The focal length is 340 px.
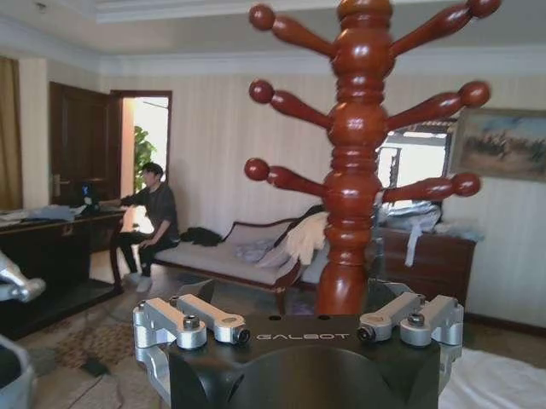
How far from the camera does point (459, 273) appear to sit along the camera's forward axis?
278.9 centimetres

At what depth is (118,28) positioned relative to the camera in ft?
10.50

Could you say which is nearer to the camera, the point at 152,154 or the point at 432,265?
the point at 432,265

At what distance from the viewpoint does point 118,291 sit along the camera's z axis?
319.9cm

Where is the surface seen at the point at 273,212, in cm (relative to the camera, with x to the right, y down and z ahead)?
(-0.5, 5.0, 380.7)

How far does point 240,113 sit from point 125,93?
1.64 metres

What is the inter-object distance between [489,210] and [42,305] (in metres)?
3.96

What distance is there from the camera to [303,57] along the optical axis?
352.0 centimetres

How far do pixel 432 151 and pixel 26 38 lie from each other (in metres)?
4.28

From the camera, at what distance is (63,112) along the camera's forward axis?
3.79 metres

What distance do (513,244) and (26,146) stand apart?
205.68 inches

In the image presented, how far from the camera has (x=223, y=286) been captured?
3584 mm

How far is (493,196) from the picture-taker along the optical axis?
3.08 meters

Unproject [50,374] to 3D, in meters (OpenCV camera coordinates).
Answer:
(-1.352, 1.011, 2.021)

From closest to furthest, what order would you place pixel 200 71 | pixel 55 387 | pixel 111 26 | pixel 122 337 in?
pixel 55 387 → pixel 122 337 → pixel 111 26 → pixel 200 71

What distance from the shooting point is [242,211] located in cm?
393.3

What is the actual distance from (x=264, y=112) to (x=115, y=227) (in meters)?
1.94

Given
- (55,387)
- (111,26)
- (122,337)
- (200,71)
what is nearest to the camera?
(55,387)

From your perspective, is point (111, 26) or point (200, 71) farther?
point (200, 71)

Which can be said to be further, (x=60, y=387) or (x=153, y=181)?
(x=153, y=181)

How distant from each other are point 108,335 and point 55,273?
26.23 inches

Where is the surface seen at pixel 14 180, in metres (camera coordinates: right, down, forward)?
(-3.143, -0.338, 4.038)

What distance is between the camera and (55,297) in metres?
2.83
